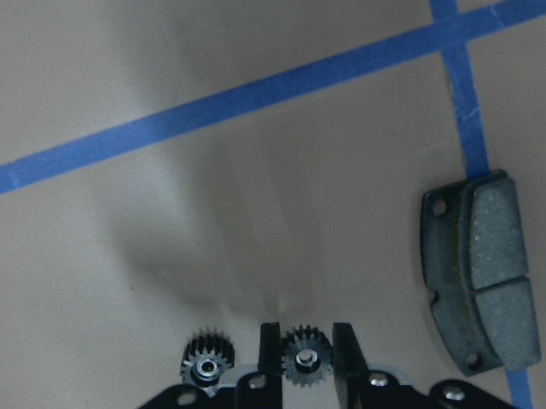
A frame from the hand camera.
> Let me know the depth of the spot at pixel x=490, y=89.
15.2 centimeters, roughly.
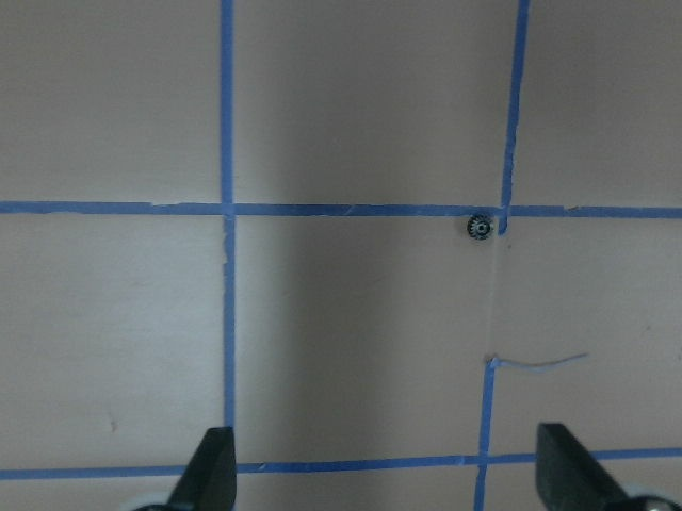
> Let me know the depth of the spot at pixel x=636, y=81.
38.0 centimeters, roughly.
